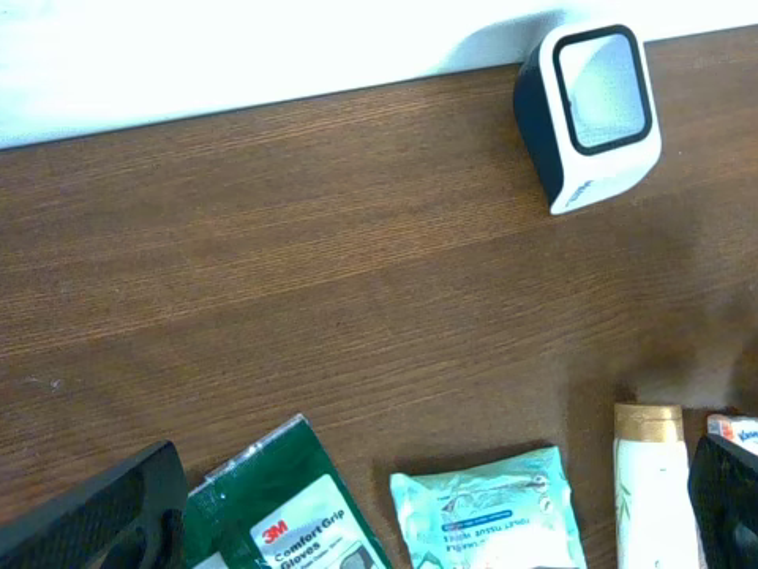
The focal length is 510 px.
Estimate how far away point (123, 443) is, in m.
0.338
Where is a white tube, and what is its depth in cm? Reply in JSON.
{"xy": [657, 539], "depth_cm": 35.6}
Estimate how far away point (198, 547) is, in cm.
32.2
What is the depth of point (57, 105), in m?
0.342
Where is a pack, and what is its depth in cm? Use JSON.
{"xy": [487, 516], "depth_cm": 34.0}
